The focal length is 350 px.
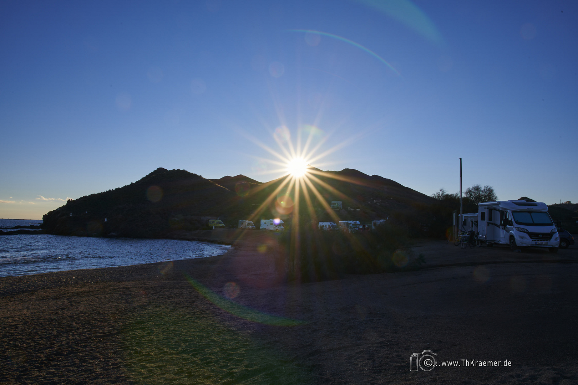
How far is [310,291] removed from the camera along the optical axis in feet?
33.1

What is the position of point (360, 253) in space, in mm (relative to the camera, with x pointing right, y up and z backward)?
(2798, -2381, -13523)

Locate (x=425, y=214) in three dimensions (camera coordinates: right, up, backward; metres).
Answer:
(14.80, -2.37, -37.59)

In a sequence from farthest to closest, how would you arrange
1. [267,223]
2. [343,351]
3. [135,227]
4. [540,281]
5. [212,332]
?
[135,227], [267,223], [540,281], [212,332], [343,351]

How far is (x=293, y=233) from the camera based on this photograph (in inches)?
521

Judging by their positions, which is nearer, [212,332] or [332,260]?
[212,332]

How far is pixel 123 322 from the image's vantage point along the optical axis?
714 centimetres

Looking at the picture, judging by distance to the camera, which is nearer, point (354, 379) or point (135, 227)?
point (354, 379)

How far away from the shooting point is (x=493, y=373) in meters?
3.85

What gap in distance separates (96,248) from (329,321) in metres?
34.7

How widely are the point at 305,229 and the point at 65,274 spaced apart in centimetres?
1122

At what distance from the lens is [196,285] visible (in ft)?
39.6

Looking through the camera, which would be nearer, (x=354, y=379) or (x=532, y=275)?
(x=354, y=379)

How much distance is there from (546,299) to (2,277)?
19271mm

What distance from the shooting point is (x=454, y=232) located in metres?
25.7

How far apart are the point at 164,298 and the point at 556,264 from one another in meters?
13.4

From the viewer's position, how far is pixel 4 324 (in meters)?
7.26

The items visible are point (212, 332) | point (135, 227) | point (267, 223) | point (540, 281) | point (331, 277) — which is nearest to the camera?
point (212, 332)

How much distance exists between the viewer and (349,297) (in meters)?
8.74

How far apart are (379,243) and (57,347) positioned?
36.1 feet

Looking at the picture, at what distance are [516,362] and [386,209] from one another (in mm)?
68007

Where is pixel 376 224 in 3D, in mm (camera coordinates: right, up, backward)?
(3748, -1382, -14867)

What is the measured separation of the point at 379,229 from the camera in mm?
14391
